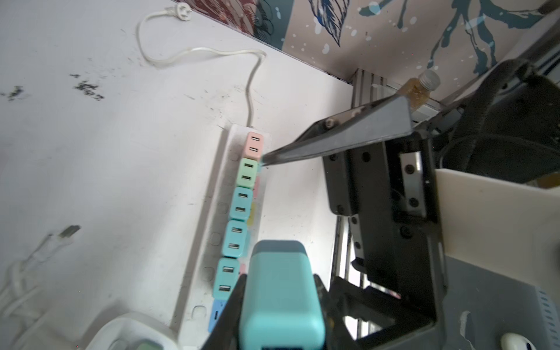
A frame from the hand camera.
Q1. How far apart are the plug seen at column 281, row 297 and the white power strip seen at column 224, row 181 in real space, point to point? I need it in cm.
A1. 26.6 centimeters

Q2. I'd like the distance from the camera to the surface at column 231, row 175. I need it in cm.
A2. 31.9 centimeters

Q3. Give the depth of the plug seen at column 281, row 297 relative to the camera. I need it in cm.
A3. 6.4 centimeters

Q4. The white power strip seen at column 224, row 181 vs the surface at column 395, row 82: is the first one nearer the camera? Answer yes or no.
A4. yes

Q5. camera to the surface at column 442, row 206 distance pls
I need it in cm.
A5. 12.4 centimeters

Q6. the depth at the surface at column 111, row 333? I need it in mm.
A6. 219 millimeters

